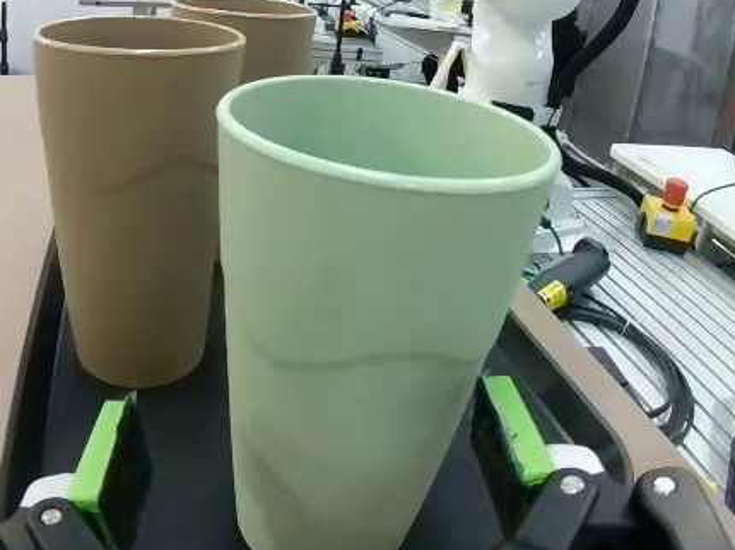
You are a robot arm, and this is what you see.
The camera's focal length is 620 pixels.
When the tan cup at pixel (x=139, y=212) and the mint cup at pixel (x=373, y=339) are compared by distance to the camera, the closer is the mint cup.
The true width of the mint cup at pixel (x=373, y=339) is 2.8 inches.
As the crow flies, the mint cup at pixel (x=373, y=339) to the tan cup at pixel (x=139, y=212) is 5.0 inches.
